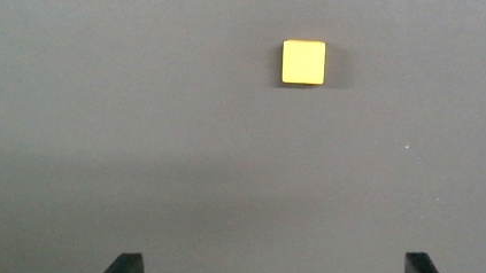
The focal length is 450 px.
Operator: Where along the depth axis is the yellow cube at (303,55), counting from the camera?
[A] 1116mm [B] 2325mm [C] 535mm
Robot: [C] 535mm
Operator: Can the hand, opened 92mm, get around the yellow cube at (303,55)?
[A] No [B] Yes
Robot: [B] Yes
